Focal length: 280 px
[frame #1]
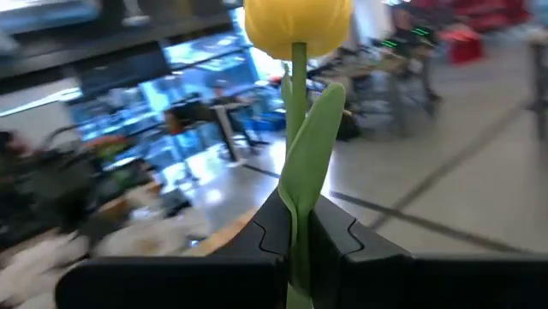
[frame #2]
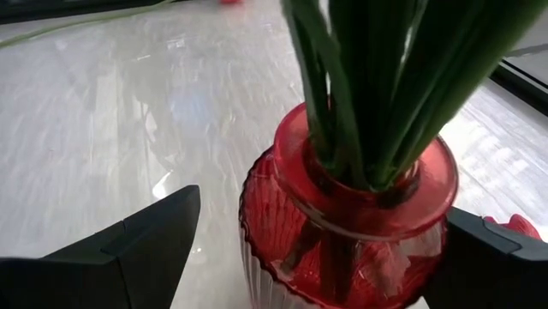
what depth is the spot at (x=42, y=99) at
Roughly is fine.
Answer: 0.3 m.
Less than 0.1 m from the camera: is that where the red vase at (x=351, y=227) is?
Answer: Yes.
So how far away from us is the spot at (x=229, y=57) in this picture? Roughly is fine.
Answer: 0.3 m.
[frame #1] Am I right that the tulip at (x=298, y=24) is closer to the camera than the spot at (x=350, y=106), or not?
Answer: Yes.
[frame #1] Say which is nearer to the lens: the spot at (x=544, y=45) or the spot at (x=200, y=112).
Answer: The spot at (x=544, y=45).
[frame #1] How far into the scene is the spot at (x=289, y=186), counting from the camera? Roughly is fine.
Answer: 0.1 m.
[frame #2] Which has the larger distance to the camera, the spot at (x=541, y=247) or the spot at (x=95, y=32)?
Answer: The spot at (x=95, y=32).
